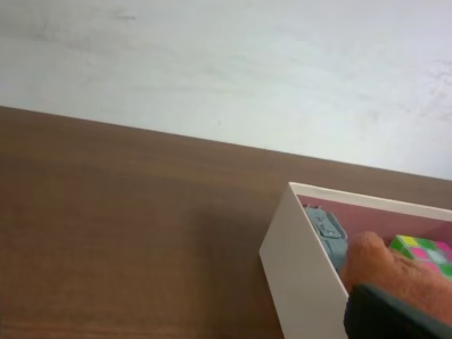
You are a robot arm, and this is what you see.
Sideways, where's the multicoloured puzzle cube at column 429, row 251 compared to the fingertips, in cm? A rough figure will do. right by 25 centimetres
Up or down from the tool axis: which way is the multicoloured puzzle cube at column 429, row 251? down
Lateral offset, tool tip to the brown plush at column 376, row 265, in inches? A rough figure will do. right by 5 inches
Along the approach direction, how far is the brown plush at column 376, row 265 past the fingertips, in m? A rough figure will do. 0.13 metres
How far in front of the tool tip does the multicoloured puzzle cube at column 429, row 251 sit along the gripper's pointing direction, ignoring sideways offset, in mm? 224 millimetres
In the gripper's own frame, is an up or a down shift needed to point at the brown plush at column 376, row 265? down
